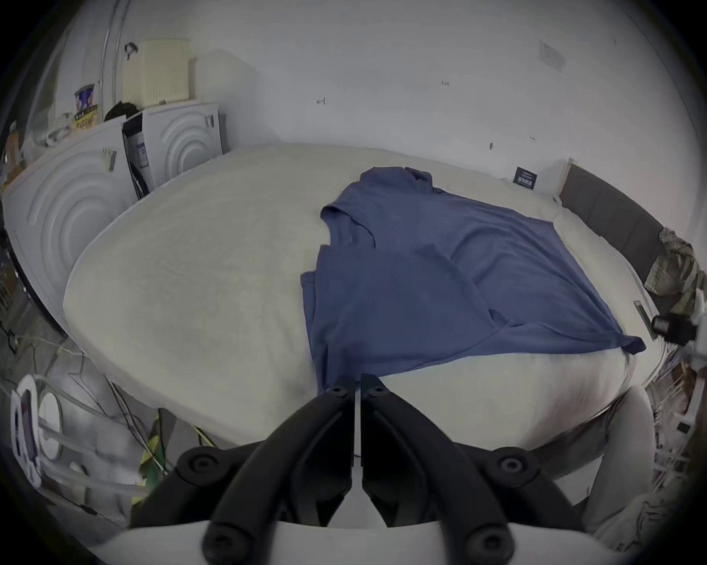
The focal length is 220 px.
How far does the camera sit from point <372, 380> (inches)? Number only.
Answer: 4.0
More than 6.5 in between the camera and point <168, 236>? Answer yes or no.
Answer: yes
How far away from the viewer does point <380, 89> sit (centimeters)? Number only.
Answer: 83.3
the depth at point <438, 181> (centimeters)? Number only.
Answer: 61.8
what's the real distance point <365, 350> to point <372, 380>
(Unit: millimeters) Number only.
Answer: 96
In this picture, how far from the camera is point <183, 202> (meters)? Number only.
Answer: 0.414
